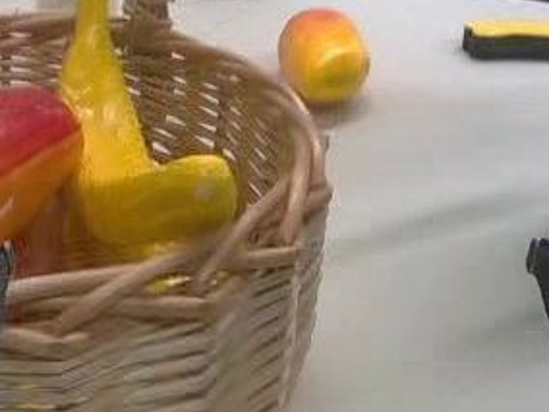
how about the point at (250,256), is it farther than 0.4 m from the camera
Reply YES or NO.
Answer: NO
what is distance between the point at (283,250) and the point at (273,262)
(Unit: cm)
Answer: About 0.4 cm
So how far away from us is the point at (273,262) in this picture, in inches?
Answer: About 7.1 in
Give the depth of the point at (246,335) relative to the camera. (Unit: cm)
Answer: About 18.8 cm
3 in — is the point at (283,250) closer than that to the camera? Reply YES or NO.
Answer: NO
